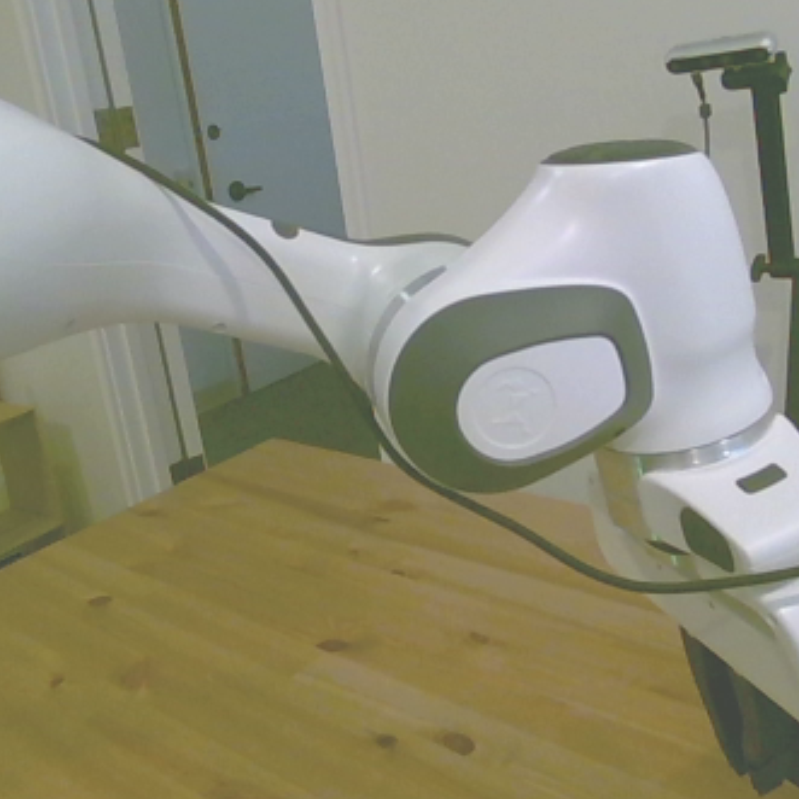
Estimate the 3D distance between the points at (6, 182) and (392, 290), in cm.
17.1
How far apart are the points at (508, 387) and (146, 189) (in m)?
0.183
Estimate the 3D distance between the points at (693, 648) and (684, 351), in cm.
19.6
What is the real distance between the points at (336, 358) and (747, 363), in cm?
20.0
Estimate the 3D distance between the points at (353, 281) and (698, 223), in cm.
17.4
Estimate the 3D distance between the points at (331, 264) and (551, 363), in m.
0.150
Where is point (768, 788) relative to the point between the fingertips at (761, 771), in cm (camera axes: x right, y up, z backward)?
-0.4, 0.1, 2.1
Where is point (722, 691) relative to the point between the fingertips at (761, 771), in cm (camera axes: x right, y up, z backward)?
-2.2, 4.5, 0.5
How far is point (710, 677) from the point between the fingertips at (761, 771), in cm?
6.3
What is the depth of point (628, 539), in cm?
51.6
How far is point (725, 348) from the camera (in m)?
0.400
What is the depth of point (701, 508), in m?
0.397
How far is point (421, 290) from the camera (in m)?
0.399
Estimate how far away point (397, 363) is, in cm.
37.8
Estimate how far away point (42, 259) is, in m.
0.345
